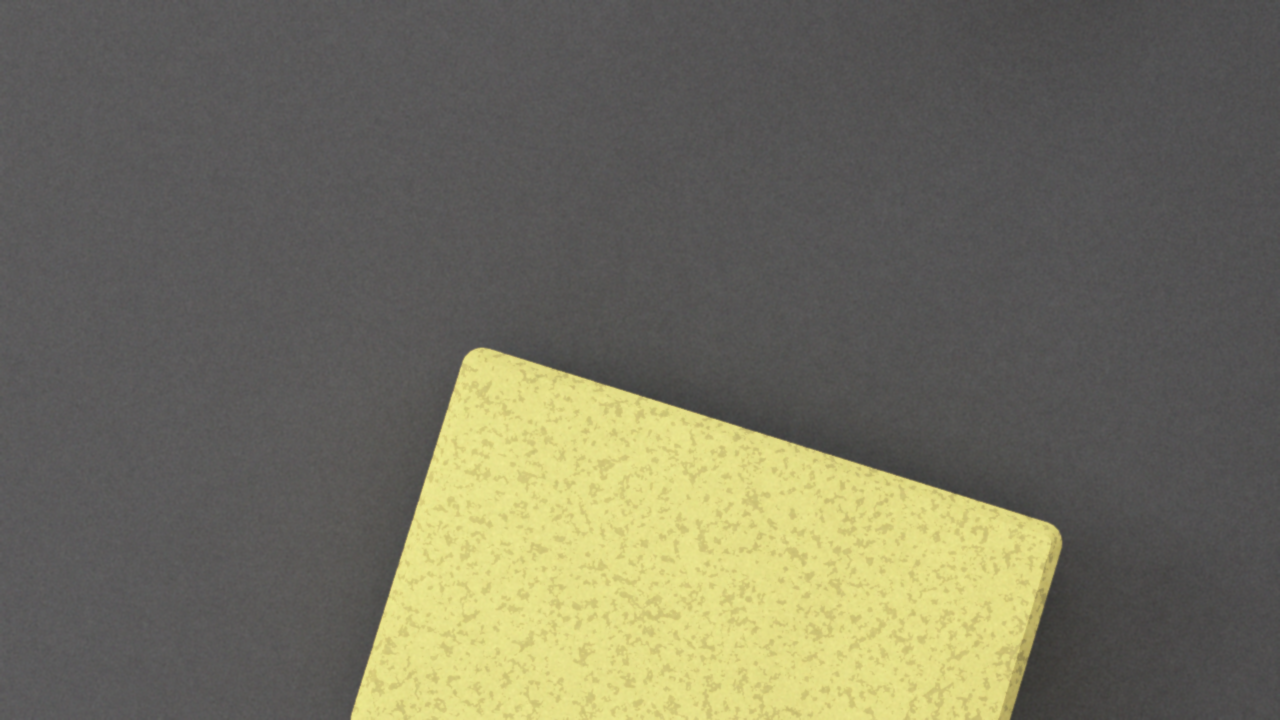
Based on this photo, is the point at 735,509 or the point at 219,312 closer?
the point at 735,509

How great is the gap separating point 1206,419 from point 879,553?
66 mm

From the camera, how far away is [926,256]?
1.443 ft

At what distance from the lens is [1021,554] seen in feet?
1.348

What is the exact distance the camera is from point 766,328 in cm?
43.9

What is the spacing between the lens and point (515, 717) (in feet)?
1.343

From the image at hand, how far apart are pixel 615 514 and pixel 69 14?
0.126 meters

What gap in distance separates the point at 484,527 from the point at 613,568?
2.1 cm

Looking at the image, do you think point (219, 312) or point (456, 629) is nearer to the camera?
point (456, 629)

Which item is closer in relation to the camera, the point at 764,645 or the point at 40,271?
the point at 764,645

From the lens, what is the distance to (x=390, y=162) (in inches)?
17.33

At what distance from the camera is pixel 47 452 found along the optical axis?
43.7cm

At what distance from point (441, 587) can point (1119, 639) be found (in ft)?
0.371

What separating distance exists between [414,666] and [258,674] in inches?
1.51

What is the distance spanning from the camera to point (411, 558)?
41.1 centimetres

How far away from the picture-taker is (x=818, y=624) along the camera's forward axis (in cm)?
41.0

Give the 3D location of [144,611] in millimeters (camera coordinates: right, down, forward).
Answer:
(-81, 41, 436)

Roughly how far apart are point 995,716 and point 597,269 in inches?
3.86

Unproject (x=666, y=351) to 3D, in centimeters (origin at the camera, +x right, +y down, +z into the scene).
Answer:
(0.4, -0.1, 43.9)

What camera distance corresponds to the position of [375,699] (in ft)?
1.343

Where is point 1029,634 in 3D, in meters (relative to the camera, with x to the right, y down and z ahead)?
(0.060, 0.042, 0.411)
